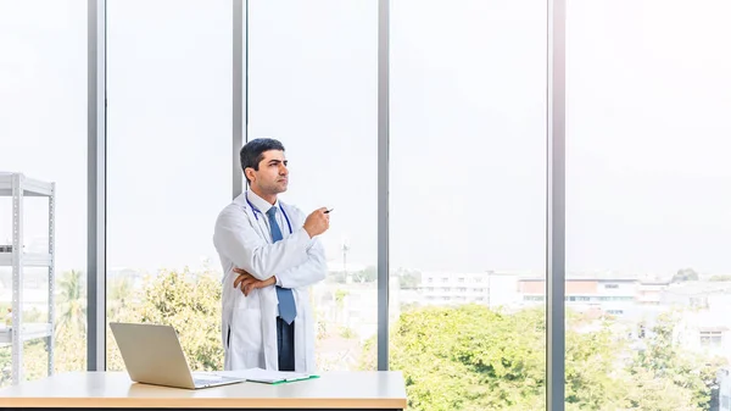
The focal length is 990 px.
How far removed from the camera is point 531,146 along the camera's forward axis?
4.36m

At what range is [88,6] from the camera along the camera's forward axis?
446 centimetres

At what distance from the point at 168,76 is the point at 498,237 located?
1656 millimetres

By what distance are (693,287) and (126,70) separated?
8.87ft

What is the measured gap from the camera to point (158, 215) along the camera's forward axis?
14.6ft

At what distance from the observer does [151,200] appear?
445 cm

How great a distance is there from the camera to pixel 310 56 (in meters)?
4.43

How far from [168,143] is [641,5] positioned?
7.22 feet

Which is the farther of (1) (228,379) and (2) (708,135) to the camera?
(2) (708,135)

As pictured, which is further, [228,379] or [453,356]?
[453,356]

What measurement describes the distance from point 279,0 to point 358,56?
444 mm

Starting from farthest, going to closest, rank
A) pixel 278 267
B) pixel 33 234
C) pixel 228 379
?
1. pixel 33 234
2. pixel 278 267
3. pixel 228 379

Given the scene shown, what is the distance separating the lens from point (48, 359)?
169 inches

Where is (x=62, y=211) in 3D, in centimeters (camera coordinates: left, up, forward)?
(137, -3, 446)

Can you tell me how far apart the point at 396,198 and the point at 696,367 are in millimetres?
1495

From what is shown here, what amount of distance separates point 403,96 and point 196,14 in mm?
1018

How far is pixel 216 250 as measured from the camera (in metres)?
4.30

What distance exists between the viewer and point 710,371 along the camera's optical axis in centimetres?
428

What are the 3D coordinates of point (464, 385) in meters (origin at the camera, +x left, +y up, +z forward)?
(-0.44, -0.79, 4.35)

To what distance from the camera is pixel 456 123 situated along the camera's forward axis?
4.38 m

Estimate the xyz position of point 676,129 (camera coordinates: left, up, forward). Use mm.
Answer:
(-1364, 331, 4328)

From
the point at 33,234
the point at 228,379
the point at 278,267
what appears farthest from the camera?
the point at 33,234

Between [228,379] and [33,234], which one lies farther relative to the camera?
[33,234]
